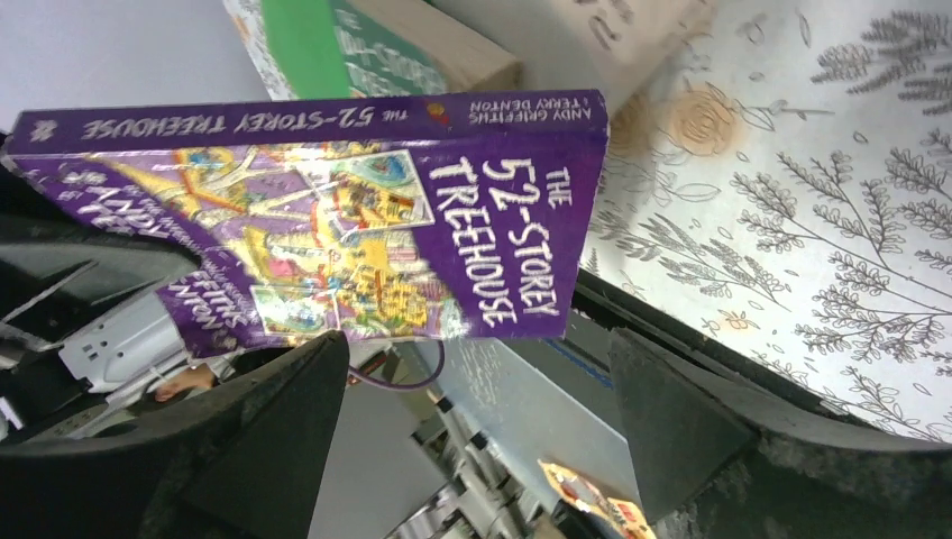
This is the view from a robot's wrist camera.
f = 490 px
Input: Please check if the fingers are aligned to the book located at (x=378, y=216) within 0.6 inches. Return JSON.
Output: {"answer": false}
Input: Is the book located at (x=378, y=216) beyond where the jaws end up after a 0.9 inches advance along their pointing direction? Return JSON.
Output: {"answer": true}
